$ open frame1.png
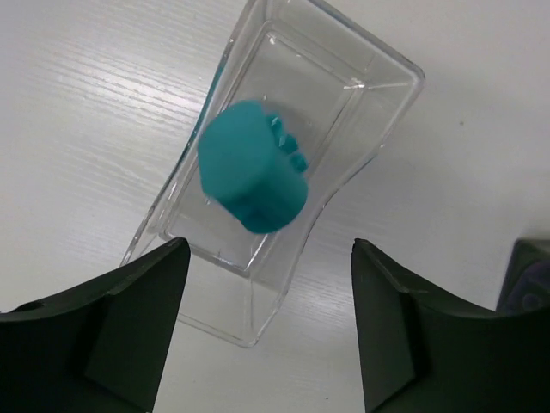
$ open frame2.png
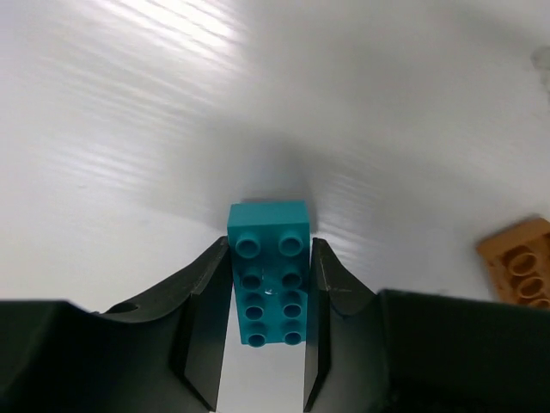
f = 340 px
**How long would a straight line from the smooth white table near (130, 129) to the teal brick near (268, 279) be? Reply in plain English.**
Around 8.3 cm.

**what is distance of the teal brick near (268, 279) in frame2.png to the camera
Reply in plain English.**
13.6 cm.

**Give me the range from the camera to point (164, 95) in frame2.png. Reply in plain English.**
The camera is 13.1 cm from point (164, 95) in frame2.png.

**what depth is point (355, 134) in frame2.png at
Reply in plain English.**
Approximately 13.9 cm.

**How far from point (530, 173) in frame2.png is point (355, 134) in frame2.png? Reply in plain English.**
About 8.1 cm apart.

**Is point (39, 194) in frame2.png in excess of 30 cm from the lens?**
No

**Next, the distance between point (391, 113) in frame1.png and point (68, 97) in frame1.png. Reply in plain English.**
Somewhere around 19.5 cm.

